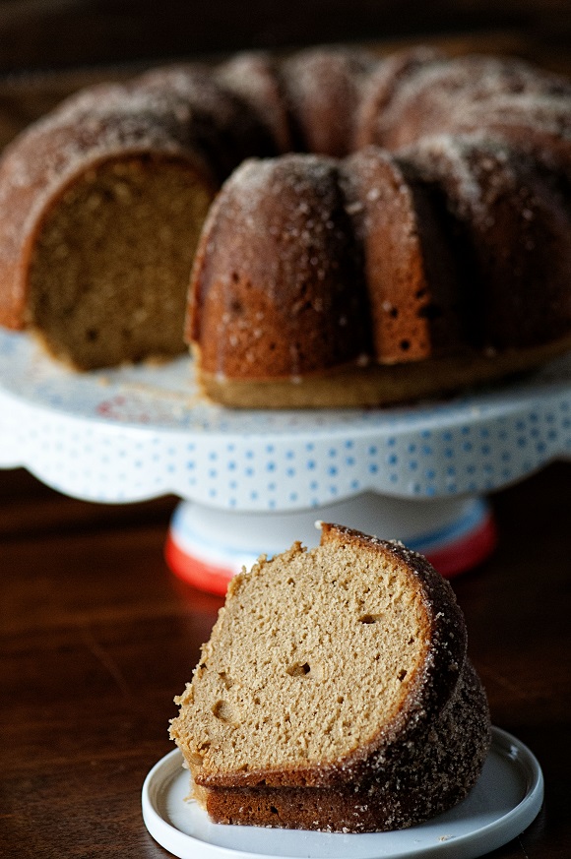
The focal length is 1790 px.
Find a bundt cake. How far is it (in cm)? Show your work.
Position in the image: (336, 693)
Edges: (197, 799), (454, 598)
Span in pixels = sqrt((454 - 197)^2 + (799 - 598)^2) = 326 px
Actual span ≈ 9.5 cm
Distance from the camera = focal length * actual span / span in pixels = 1790 * 9.5 / 326 = 52.2 cm
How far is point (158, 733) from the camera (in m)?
0.608
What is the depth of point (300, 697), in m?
0.524
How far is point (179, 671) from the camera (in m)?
0.659
